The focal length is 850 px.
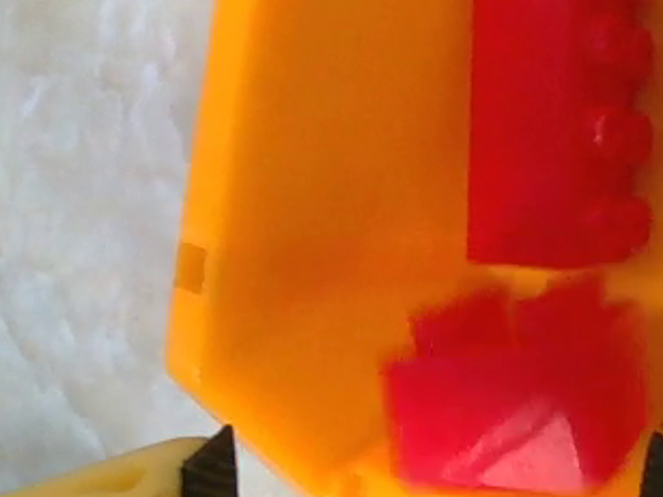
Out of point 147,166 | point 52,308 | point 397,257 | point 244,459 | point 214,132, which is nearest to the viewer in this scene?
point 214,132

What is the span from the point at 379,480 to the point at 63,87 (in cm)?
20.0

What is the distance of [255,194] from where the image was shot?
132mm

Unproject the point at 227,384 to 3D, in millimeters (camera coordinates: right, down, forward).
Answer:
(-16, 20, 135)

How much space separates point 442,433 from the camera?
0.136 m

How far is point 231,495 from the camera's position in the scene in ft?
0.317

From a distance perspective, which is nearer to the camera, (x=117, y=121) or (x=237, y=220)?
(x=237, y=220)

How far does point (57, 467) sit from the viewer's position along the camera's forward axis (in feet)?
0.968

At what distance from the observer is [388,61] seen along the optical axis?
0.146m

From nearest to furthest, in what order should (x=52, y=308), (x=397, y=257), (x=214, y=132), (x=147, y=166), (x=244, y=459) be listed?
(x=214, y=132), (x=397, y=257), (x=244, y=459), (x=147, y=166), (x=52, y=308)

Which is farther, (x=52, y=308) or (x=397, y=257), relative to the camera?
(x=52, y=308)

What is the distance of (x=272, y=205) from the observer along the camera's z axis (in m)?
0.135

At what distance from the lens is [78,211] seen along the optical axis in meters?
0.289

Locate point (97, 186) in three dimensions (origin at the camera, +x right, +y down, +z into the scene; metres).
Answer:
(-0.075, -0.021, 0.282)

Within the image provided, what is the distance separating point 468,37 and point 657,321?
6.6 cm

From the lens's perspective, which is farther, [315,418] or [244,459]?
[244,459]

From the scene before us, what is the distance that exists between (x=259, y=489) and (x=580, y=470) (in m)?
0.126

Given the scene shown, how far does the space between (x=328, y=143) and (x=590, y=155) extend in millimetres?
45

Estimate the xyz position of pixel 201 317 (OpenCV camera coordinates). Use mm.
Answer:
(-19, 10, 131)

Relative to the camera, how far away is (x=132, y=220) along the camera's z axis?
271mm

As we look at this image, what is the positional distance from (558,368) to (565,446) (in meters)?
0.011

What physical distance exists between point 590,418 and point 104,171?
0.642ft

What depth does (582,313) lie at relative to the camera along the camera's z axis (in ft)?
0.456
